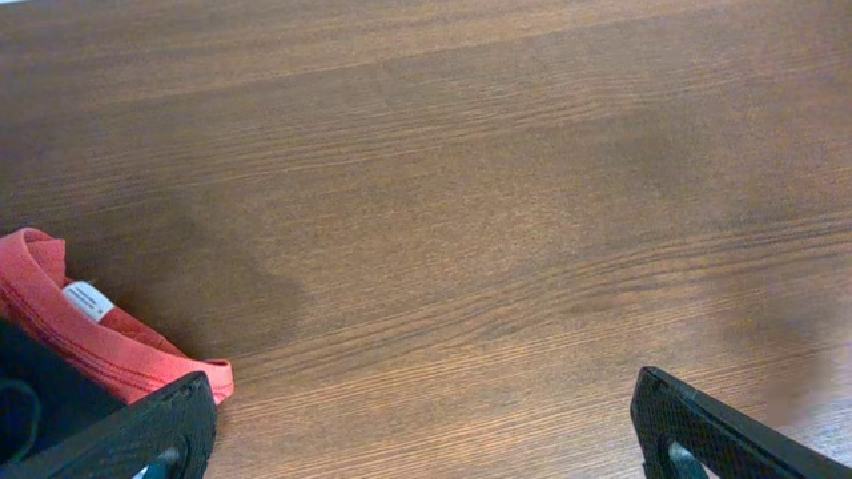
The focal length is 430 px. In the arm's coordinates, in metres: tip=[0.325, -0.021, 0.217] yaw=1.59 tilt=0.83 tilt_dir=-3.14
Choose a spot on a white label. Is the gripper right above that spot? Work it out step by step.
White label: pixel (88, 300)
Going straight down, the gripper lands at: (421, 404)
Offset right in the image ~ -0.200 m
Offset up in the image ~ 0.057 m
Image right, in the arm's axes = (cos(yaw), sin(yaw)) = (cos(1.59), sin(1.59)) = (-0.019, 1.000)
Image up, in the arm's axes = (-sin(yaw), cos(yaw)) = (-1.000, -0.019)
Move = offset right * image right + offset up * image up = -0.200 * (-0.019, 1.000) + 0.057 * (-1.000, -0.019) = (-0.053, -0.201) m
Target = tip + move = (0.325, -0.021) + (-0.053, -0.201) = (0.272, -0.222) m
Length of the move = sqrt((-0.053)**2 + (-0.201)**2) = 0.208 m
Lined up (within 0.02 m)? 0.208 >= 0.02, so no
